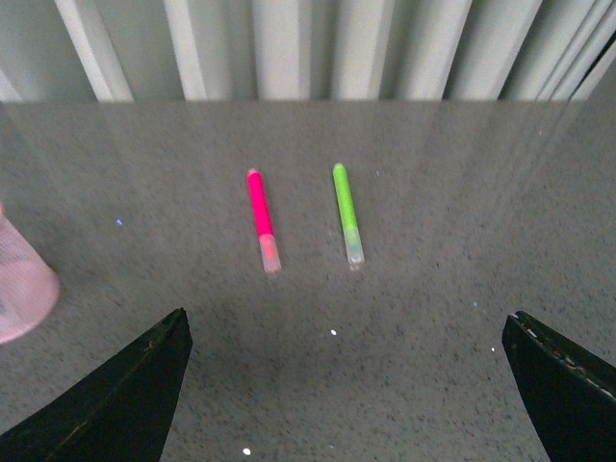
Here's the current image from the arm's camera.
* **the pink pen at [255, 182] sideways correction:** Left by 66 millimetres.
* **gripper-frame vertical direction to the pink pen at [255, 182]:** Down.
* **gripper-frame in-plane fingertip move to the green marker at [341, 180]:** Right by 26 millimetres, then down by 88 millimetres.
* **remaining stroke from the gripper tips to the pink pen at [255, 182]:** 309 millimetres.
